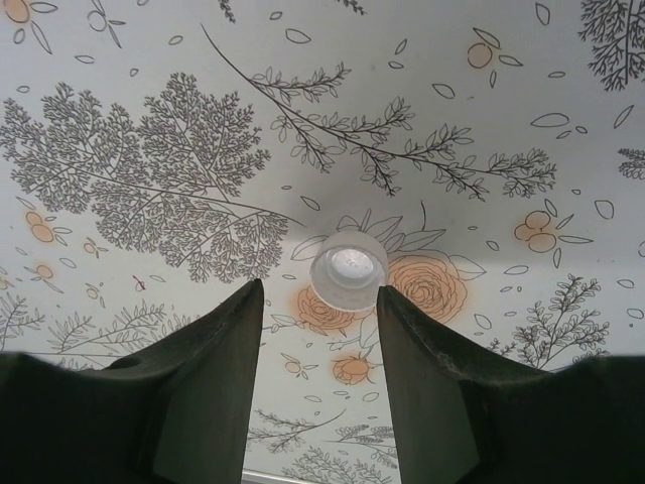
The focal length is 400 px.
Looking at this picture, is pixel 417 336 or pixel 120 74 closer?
pixel 417 336

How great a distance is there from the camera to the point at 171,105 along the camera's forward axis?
0.489 feet

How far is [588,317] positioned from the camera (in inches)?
6.28

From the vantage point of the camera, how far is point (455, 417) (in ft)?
0.20

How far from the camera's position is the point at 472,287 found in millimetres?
163

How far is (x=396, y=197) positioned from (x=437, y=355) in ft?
0.27

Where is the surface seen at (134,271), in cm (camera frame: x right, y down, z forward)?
(-9.2, 1.5, 19.1)

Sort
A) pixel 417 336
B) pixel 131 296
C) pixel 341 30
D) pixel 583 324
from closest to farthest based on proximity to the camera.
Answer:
pixel 417 336 < pixel 341 30 < pixel 583 324 < pixel 131 296

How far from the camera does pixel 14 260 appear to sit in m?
0.20

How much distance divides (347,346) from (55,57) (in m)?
0.17

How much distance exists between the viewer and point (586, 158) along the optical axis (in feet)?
0.43

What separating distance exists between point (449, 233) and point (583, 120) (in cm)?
5.7

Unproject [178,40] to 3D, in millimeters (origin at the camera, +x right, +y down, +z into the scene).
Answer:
(-51, -70, 138)

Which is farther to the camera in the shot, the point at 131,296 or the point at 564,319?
the point at 131,296

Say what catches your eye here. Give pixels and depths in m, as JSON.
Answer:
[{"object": "white bottle cap", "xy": [349, 269], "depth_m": 0.164}]

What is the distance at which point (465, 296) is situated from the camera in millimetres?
165

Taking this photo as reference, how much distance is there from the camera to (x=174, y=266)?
0.18 m

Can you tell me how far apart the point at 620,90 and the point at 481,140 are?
0.138 ft
